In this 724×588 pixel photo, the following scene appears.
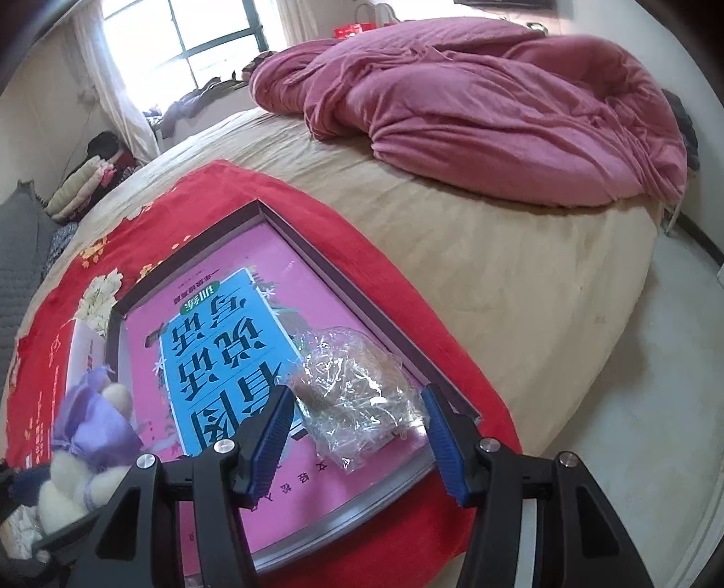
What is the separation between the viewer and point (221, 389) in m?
0.177

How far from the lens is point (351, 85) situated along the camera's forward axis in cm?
35.7

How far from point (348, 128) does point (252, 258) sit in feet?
1.133

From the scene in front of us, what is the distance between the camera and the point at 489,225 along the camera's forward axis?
24.9 centimetres

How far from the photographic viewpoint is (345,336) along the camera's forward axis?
0.127m

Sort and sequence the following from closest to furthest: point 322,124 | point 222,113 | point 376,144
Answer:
1. point 376,144
2. point 322,124
3. point 222,113

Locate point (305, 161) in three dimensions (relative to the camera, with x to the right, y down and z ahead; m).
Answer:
(-0.097, -0.234, 0.453)

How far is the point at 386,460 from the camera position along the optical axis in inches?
5.15

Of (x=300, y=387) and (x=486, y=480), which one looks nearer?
(x=486, y=480)

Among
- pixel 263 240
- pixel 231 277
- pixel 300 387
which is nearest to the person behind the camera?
pixel 300 387

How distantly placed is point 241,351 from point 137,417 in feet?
0.414

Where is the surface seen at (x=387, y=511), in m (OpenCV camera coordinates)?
(0.014, 0.113, 0.115)

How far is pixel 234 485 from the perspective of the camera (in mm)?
58

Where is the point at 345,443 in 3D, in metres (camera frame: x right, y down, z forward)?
(-0.006, 0.060, 0.102)

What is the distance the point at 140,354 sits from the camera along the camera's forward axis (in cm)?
21.6

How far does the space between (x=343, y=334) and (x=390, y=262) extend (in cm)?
10.3

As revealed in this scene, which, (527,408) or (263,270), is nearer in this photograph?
(527,408)

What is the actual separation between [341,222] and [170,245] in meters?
0.289

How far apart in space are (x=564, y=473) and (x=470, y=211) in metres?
0.260

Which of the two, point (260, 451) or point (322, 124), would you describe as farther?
point (322, 124)

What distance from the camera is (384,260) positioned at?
8.64 inches

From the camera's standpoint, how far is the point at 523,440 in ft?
0.456

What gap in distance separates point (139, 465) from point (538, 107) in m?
0.484
